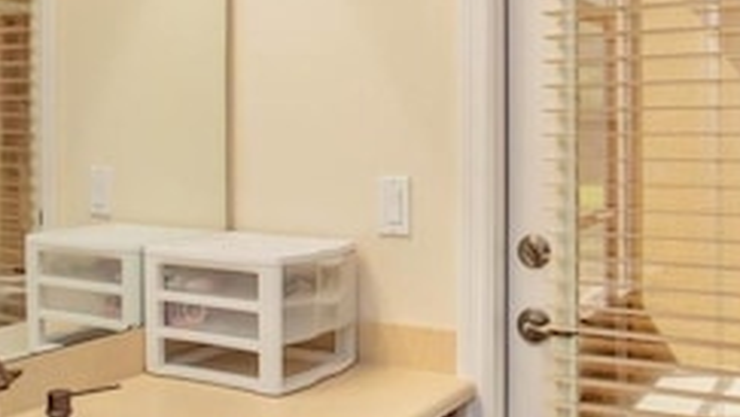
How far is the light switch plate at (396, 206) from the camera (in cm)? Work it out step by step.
Edge pixels: (394, 175), (394, 238)
Real size ≈ 12.2 cm
Apparent size = 238 - 175 = 63 px
Focal length ≈ 960 px
Depth = focal length · real size / apparent size = 960 · 12.2 / 63 = 185.9 cm
